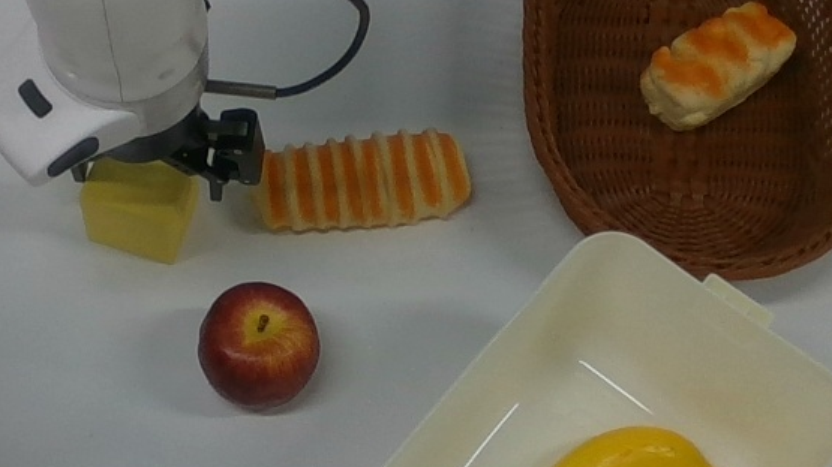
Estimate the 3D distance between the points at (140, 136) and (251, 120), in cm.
9.0
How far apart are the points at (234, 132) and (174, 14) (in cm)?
19.0
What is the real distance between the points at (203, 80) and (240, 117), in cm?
8.4
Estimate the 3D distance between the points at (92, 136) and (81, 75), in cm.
4.2
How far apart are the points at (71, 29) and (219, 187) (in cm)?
27.1
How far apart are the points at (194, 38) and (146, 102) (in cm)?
4.1
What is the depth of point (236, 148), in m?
0.801
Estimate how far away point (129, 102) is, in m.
0.679
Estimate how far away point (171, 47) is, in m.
0.645
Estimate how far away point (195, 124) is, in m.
0.786
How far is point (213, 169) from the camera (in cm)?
84.3
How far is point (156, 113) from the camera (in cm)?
70.1
